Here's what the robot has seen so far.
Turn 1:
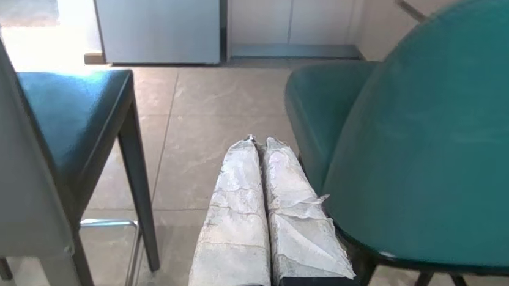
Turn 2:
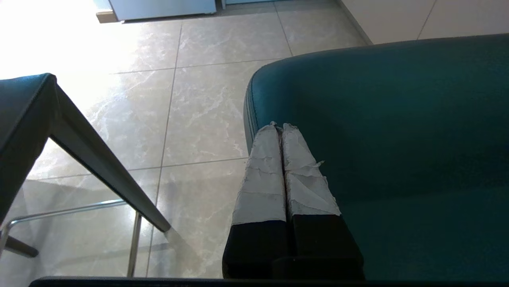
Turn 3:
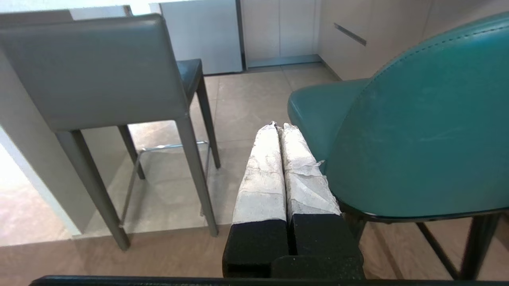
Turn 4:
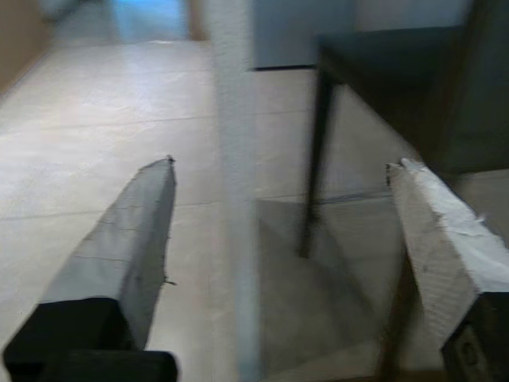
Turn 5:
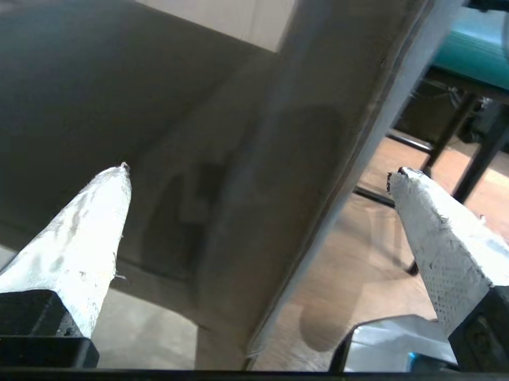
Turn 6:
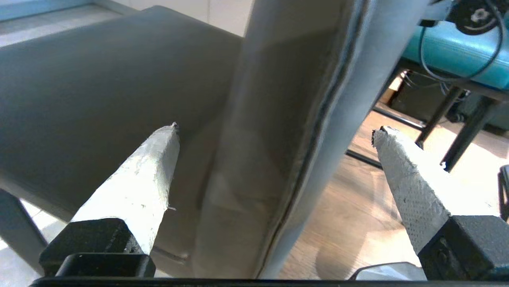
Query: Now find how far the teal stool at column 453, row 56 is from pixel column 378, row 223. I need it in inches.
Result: Approximately 25 inches
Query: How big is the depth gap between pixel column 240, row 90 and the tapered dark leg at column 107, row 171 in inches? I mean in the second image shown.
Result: Approximately 26 inches
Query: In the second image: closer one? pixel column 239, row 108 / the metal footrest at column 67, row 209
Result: The metal footrest at column 67, row 209
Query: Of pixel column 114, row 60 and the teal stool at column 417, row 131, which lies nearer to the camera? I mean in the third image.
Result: The teal stool at column 417, row 131
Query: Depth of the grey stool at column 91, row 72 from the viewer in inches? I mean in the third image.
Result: Approximately 24 inches
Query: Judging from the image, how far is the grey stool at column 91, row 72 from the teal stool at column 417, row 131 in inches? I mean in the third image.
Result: Approximately 26 inches
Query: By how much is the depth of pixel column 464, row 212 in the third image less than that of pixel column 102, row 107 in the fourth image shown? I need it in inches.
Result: 55 inches
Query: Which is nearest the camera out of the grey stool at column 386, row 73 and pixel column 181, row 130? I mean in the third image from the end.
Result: The grey stool at column 386, row 73
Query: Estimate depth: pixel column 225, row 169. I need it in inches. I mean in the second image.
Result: Approximately 36 inches
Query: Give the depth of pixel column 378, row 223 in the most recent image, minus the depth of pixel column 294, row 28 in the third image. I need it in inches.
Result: -51 inches
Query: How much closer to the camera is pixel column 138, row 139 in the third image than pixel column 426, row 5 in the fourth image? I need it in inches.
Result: 18 inches
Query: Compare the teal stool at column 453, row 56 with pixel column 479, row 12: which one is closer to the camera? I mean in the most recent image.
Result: Pixel column 479, row 12
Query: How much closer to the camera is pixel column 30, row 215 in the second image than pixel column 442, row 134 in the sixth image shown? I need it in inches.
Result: 28 inches
